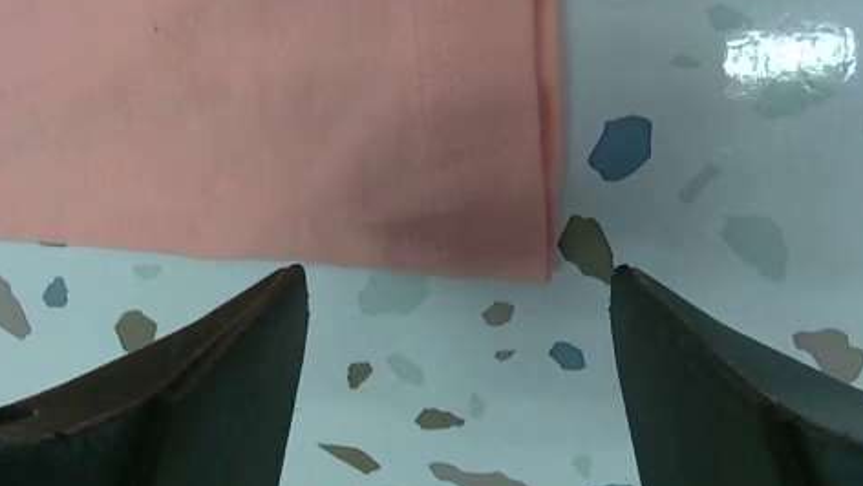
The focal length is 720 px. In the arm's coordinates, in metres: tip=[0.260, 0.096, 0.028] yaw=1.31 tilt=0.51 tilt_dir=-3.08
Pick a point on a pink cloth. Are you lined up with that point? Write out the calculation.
Pink cloth: at (216, 4)
Spot straight below the gripper: (473, 241)
Gap right in the picture ≈ -0.056 m
Gap up in the picture ≈ 0.053 m
Picture right, in the arm's axes = (cos(yaw), sin(yaw)) = (cos(1.31), sin(1.31)) = (0.258, 0.966)
Picture up, in the arm's axes = (-sin(yaw), cos(yaw)) = (-0.966, 0.258)
Move = gap right × picture right + gap up × picture up = -0.056 × (0.258, 0.966) + 0.053 × (-0.966, 0.258) = (-0.066, -0.040) m
Goal = tip + move = (0.260, 0.096) + (-0.066, -0.040) = (0.194, 0.056) m
Distance to move = √((-0.066)² + (-0.040)²) = 0.077 m
Lined up (within 0.02 m)? 0.077 ≥ 0.02, so no
